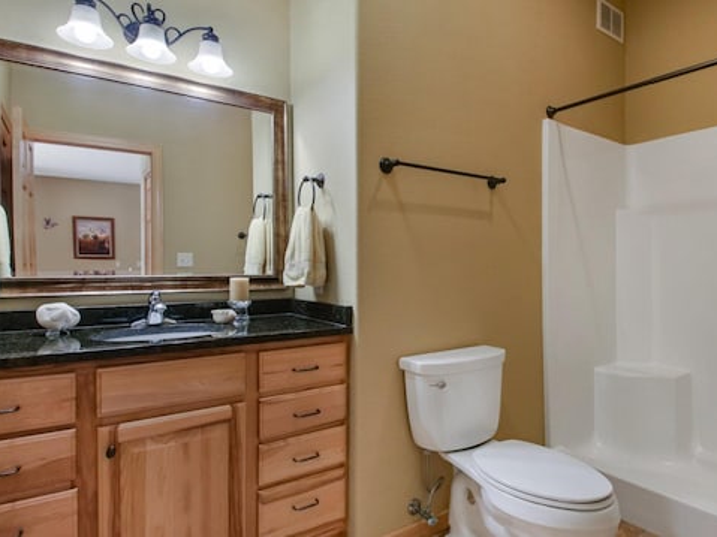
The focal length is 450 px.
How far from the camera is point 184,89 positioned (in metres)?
1.96

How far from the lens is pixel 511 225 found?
2.06 metres

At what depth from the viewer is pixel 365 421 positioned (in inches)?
67.0

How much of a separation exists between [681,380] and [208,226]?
2.47 metres

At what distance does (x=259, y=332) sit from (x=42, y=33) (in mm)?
1312

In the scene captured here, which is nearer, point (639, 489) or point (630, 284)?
point (639, 489)

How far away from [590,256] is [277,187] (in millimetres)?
1680

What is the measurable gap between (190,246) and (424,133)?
3.57ft

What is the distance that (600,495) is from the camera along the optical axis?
1293 mm

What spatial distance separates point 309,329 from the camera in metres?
1.64

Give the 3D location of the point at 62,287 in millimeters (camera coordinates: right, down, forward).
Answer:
(-1062, 70, 1746)

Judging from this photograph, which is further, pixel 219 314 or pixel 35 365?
pixel 219 314

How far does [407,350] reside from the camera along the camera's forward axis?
1.78 m

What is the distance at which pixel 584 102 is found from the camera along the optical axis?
202cm

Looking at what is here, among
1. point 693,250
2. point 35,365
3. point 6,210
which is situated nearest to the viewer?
point 35,365

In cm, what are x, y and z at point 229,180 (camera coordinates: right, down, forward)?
(-56, -39, 207)

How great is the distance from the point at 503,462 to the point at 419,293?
2.25 ft

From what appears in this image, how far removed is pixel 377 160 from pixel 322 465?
1.15 m

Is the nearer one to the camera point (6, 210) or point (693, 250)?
point (6, 210)

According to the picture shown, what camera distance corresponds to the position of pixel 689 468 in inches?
81.8

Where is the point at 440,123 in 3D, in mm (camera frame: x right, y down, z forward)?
(346, -603, 1848)

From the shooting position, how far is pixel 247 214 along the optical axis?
2091 mm

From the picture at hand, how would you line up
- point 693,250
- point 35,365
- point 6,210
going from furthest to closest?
point 693,250
point 6,210
point 35,365
